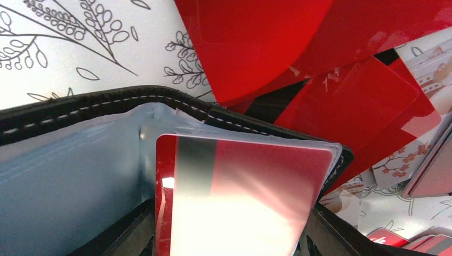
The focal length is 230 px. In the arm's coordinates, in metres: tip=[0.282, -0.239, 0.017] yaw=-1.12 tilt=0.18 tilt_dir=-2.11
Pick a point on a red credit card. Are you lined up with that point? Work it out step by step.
Red credit card: pixel (381, 237)
Where the gripper would land: (231, 210)
Error right in the picture ≈ 0.086 m
Error up in the picture ≈ -0.046 m
Picture right, in the arm's axes = (cos(yaw), sin(yaw)) = (cos(-1.12), sin(-1.12)) = (0.436, -0.900)
Picture up, in the arm's axes = (-sin(yaw), cos(yaw)) = (0.900, 0.436)
Move = error right × picture right + error up × picture up = 0.086 × (0.436, -0.900) + (-0.046) × (0.900, 0.436) = (-0.004, -0.097) m
New position = tip + move = (0.282, -0.239) + (-0.004, -0.097) = (0.278, -0.336) m
Distance to move = √((-0.004)² + (-0.097)²) = 0.097 m
Lined up (within 0.02 m)? 0.097 ≥ 0.02, so no
